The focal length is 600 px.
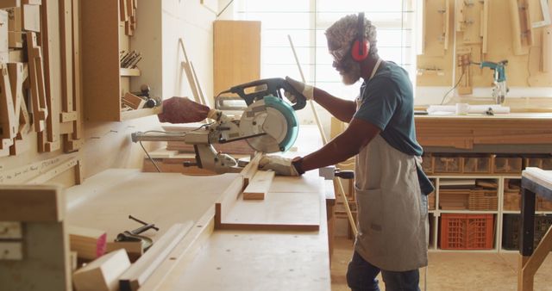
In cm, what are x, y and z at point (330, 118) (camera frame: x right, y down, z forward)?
(50, -25, 544)

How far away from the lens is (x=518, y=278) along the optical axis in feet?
10.8

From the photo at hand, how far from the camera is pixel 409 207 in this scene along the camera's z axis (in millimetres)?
2379

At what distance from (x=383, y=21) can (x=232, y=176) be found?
3.45 meters

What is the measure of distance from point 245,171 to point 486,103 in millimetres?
3790

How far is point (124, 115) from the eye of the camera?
266cm

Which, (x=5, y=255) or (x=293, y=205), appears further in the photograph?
(x=293, y=205)

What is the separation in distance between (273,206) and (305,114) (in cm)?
373

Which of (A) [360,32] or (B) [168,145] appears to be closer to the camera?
(A) [360,32]

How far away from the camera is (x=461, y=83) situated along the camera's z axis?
5.57 metres

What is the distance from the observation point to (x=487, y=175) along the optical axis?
4.62 meters

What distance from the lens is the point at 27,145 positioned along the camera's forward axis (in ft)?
6.82

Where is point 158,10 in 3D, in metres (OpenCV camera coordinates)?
(-0.66, -0.76, 3.35)

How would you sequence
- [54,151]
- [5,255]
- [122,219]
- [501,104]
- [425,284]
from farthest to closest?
[501,104] → [425,284] → [54,151] → [122,219] → [5,255]

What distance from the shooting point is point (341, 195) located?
434cm

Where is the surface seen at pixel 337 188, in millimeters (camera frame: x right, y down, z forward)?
(486, 343, 4699)

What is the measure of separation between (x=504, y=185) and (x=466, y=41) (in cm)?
154

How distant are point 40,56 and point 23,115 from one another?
0.25 metres

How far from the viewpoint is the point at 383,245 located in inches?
93.9

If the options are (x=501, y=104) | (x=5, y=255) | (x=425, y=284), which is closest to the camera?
(x=5, y=255)

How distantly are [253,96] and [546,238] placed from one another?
1.77m

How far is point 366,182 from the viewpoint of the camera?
2.44 meters

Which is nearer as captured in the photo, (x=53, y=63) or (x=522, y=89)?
(x=53, y=63)
